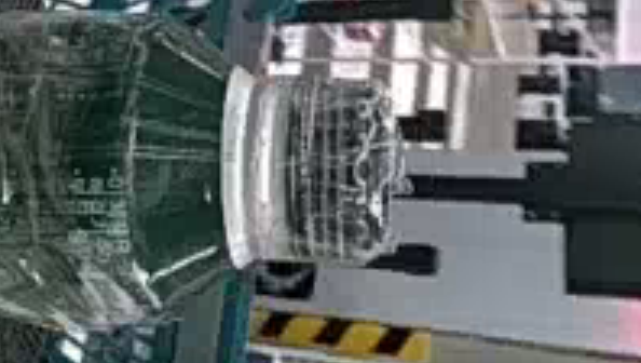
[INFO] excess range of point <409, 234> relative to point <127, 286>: 2.03 meters
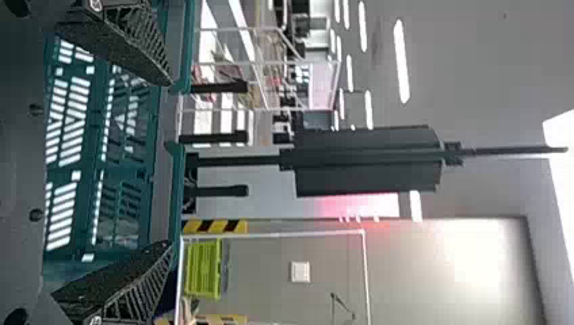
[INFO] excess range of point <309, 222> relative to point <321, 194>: 0.61 meters
